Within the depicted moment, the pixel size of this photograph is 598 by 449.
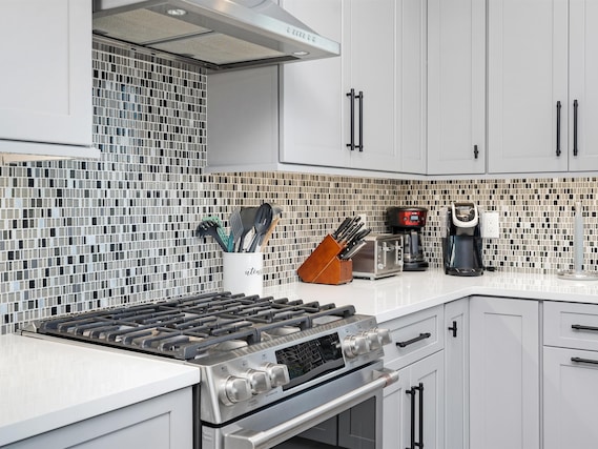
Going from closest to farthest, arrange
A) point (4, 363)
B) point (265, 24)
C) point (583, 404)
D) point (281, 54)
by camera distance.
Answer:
1. point (4, 363)
2. point (265, 24)
3. point (281, 54)
4. point (583, 404)

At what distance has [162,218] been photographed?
87.0 inches

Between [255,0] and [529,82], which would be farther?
[529,82]

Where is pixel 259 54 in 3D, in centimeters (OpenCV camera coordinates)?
(-13, -55, 215)

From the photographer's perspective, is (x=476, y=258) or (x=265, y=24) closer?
(x=265, y=24)

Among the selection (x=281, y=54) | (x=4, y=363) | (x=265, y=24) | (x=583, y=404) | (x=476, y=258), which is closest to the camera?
(x=4, y=363)

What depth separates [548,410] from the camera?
8.55 ft

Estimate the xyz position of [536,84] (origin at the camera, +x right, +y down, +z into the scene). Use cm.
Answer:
(105, -62, 296)

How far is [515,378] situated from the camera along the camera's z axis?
2660mm

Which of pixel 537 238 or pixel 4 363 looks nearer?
pixel 4 363

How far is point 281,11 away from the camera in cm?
199

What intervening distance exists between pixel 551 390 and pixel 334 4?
5.51ft

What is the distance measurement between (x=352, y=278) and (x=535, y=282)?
0.80 meters

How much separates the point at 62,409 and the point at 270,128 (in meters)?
1.31

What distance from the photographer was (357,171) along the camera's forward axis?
2626 mm

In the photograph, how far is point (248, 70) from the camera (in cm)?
229

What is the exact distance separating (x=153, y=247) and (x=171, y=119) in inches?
17.3

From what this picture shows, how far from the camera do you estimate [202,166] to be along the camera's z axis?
7.79 ft

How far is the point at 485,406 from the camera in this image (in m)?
2.74

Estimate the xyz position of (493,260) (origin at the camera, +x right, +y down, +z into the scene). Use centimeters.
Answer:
(98, 18, 339)

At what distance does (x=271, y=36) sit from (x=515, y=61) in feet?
5.05

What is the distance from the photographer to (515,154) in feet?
9.86

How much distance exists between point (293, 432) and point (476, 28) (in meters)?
2.24
